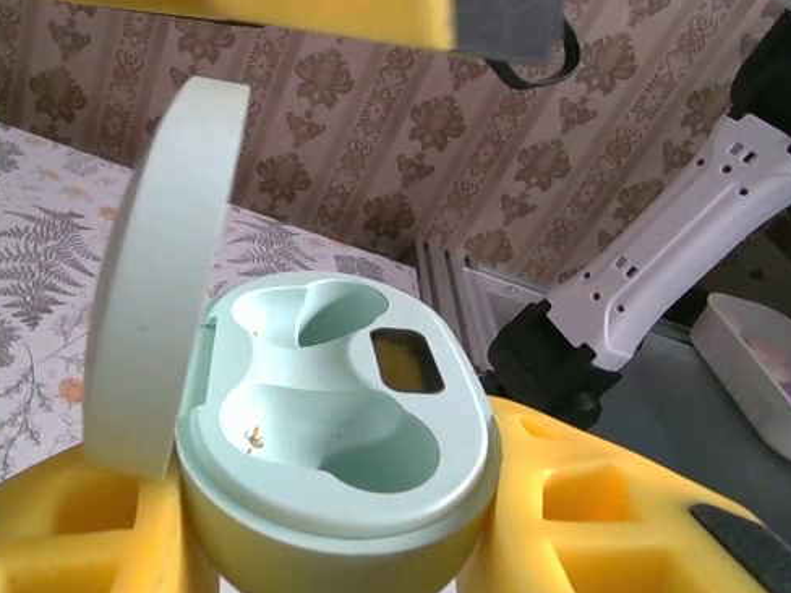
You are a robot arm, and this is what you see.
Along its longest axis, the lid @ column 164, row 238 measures 5 cm.
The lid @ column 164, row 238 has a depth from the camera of 6 cm.
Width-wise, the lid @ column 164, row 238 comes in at 1 cm.
